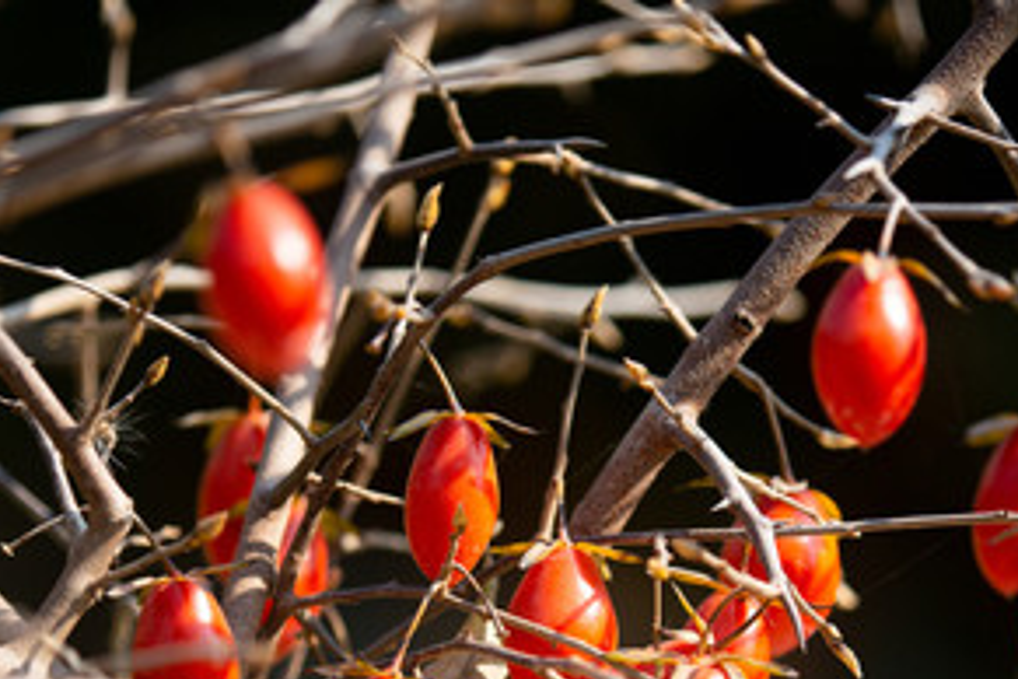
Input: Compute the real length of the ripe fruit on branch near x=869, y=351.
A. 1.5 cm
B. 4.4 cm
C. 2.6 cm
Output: C
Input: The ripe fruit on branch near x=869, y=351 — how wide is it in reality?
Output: 1.5 cm.
